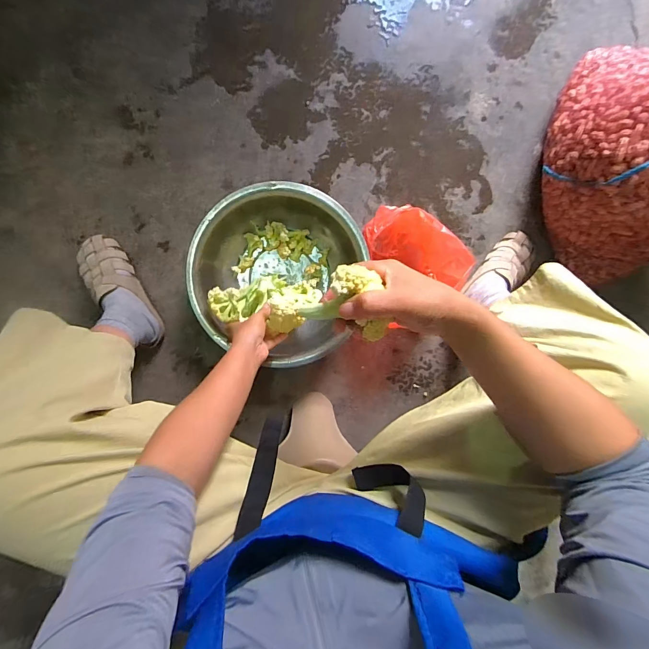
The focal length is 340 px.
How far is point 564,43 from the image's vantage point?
0.728 meters

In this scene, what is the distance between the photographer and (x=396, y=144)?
73.0 cm

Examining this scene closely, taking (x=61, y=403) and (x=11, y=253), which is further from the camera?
(x=11, y=253)

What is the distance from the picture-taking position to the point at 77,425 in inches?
14.26

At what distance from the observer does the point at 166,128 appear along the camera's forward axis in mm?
697

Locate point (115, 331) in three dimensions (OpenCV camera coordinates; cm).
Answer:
(-36.2, 1.3, 58.5)

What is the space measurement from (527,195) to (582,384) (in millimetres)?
627

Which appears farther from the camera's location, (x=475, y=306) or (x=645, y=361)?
(x=645, y=361)

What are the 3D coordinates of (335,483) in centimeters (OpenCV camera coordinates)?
(1.5, 21.3, 45.3)

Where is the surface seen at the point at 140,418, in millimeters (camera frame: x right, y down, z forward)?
(-229, 117, 421)

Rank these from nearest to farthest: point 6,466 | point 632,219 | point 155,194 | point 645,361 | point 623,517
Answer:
point 623,517
point 6,466
point 645,361
point 632,219
point 155,194

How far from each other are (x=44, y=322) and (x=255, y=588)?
1.506 ft

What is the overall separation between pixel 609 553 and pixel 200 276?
648mm

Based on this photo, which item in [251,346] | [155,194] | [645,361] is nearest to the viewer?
[645,361]

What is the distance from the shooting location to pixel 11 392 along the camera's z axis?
38.4 centimetres

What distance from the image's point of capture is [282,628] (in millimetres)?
259

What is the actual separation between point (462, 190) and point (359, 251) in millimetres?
302

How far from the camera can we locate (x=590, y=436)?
29.4 centimetres

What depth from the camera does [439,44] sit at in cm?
72.1

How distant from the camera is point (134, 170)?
0.703 m

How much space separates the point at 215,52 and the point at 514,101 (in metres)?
0.644

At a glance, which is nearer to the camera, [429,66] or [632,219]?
[632,219]

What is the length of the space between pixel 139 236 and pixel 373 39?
2.104 ft
